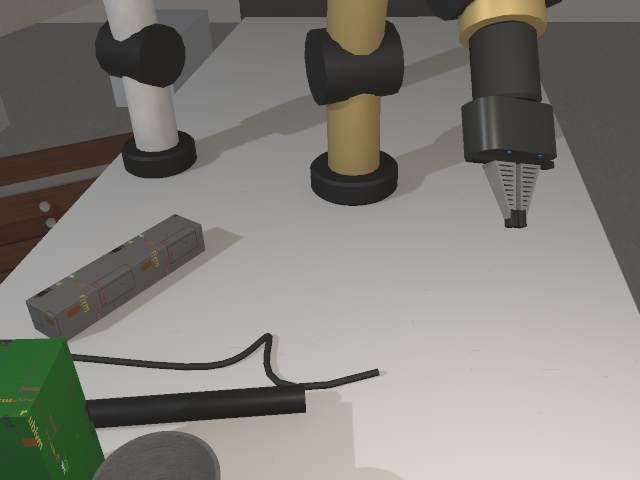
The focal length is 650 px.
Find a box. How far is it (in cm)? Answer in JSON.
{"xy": [115, 278], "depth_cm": 70.2}
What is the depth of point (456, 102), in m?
1.20
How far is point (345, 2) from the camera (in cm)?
75.2
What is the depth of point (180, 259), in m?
0.78
